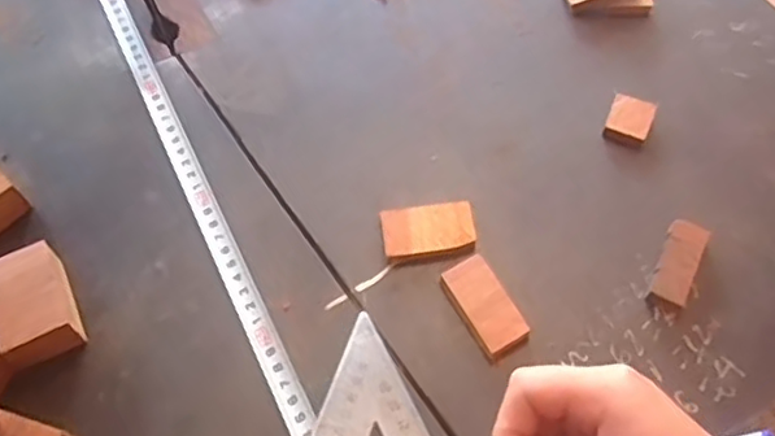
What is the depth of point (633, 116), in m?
0.484
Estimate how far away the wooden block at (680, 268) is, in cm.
43.3
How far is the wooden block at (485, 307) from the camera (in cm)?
41.6
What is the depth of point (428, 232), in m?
0.435
